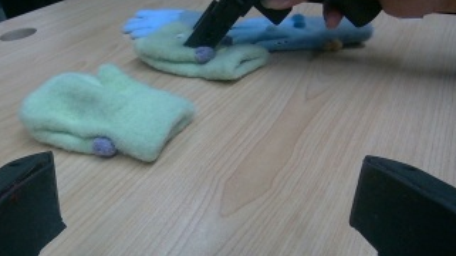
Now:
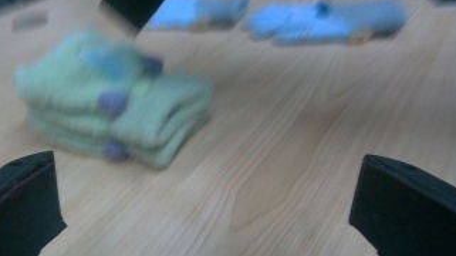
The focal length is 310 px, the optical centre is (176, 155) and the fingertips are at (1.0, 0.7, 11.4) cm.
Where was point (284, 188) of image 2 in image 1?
[269, 178]
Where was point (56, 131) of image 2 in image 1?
[48, 130]
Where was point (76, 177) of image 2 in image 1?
[69, 172]
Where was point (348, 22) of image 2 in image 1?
[323, 31]
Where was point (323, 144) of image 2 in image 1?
[302, 139]
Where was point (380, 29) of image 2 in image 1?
[351, 38]
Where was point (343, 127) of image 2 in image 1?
[320, 124]
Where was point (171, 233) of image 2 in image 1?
[164, 221]
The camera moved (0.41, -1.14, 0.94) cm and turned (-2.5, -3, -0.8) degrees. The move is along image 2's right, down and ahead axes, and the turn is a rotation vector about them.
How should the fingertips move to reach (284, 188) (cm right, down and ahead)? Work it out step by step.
Same point in image 1: (269, 178)
Lens distortion: small
With the camera's turn undone = (269, 178) rotated by (2.5, 3, 0.8) degrees = (287, 166)
Shift in y = 166 - 188 = -22 px
Pixels from centre = 166 - 155 = 11 px
Depth = (focal length * move down - pixels from centre * move ahead) / shift = (310 * (-1.14) - 11 * 0.94) / (-22) = (-353.4 - 10.34) / (-22) = -363.74 / (-22) = 16.5 cm
Right of the camera = (x - centre x) * depth / focal length = (284 - 176) * 16.5 / 310 = 5.7 cm
Down from the camera = (y - centre y) * depth / focal length = (188 - 155) * 16.5 / 310 = 1.8 cm
Offset = (right, down, depth) - fingertips = (5.7, 1.8, 16.5) - (1.0, 0.7, 11.4) = (4.7, 1.1, 5.1) cm
Would closing now pinch that exact spot? no
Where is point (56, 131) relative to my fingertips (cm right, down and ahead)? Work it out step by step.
Same point in image 1: (48, 130)
Lens distortion: small
With the camera's turn undone = (48, 130) rotated by (2.5, 3, 0.8) degrees = (67, 115)
Shift in y = 115 - 131 = -16 px
Pixels from centre = 115 - 155 = -40 px
Depth = (focal length * move down - pixels from centre * move ahead) / shift = (310 * (-1.14) - (-40) * 0.94) / (-16) = (-353.4 - (-37.6)) / (-16) = -315.8 / (-16) = 19.7 cm
Right of the camera = (x - centre x) * depth / focal length = (56 - 176) * 19.7 / 310 = -7.6 cm
Down from the camera = (y - centre y) * depth / focal length = (131 - 155) * 19.7 / 310 = -1.5 cm
Offset = (right, down, depth) - fingertips = (-7.6, -1.5, 19.7) - (1.0, 0.7, 11.4) = (-8.6, -2.2, 8.3) cm
Would closing now pinch that exact spot? no
